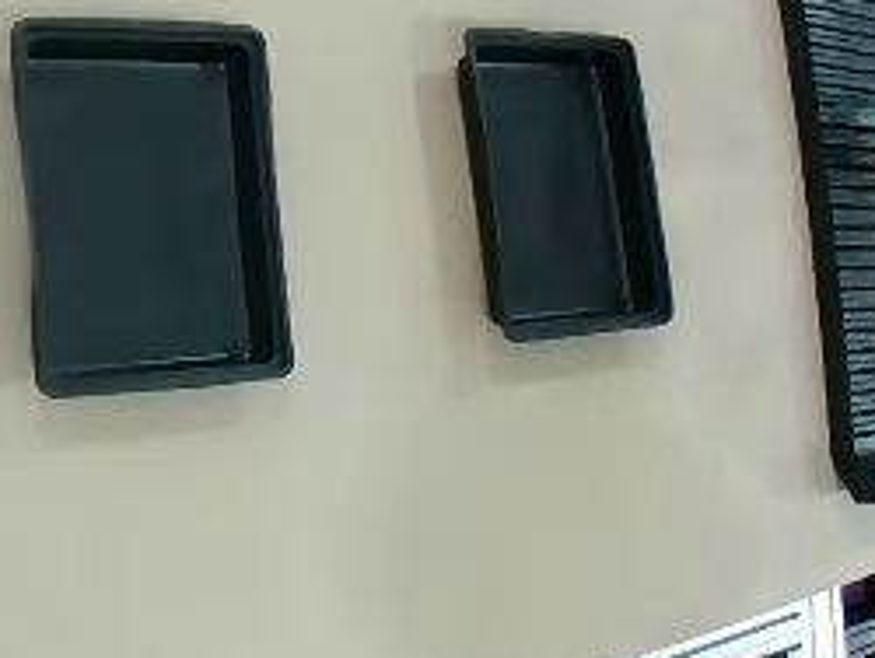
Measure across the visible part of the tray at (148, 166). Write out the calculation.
Physical size ≈ 13.1 cm
Edge pixels: (29, 210), (273, 192)
Apparent size = √((273 − 29)² + (210 − 192)²) = 245 px
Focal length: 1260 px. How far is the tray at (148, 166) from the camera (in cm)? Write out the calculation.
Depth = focal length × physical size ÷ apparent size = 1260 × 13.1 ÷ 245 = 67.4 cm
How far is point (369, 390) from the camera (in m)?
0.717
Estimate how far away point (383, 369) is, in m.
0.722
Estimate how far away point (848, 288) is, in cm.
88.9
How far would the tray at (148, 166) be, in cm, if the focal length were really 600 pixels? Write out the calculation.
Depth = focal length × physical size ÷ apparent size = 600 × 13.1 ÷ 245 = 32.1 cm
